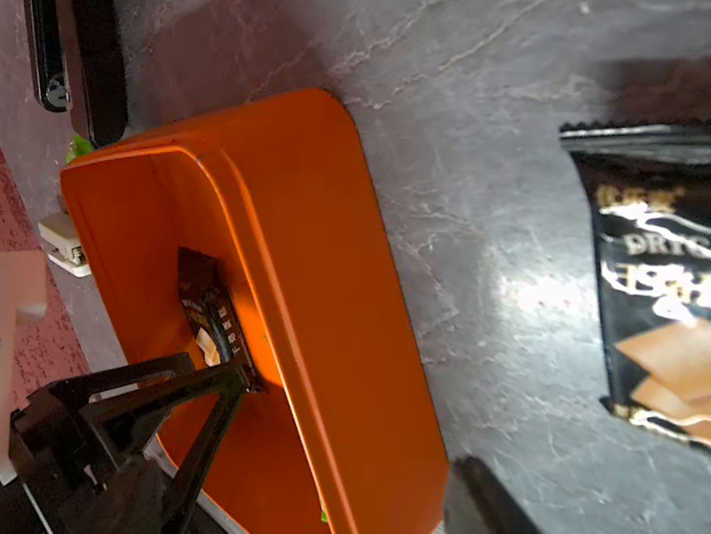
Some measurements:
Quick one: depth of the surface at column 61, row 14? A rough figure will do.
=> 28 centimetres
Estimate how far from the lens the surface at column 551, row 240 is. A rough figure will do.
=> 16 centimetres
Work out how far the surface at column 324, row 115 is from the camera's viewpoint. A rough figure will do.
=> 19 centimetres
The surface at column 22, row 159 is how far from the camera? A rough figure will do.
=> 58 centimetres
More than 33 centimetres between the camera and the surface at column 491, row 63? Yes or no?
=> no
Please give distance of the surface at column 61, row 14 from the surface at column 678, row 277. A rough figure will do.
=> 31 centimetres
